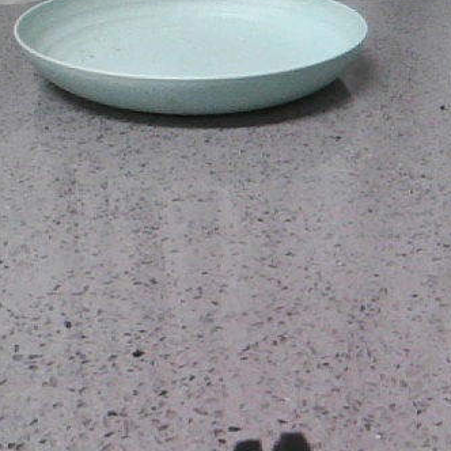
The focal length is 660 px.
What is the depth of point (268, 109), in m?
0.36
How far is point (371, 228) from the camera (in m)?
0.26
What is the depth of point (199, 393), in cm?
19.1
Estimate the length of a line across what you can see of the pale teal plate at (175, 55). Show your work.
Actual size ≈ 16.9 cm
Edges: (27, 55), (355, 55)
Size in pixels = 355 - 27 = 328 px
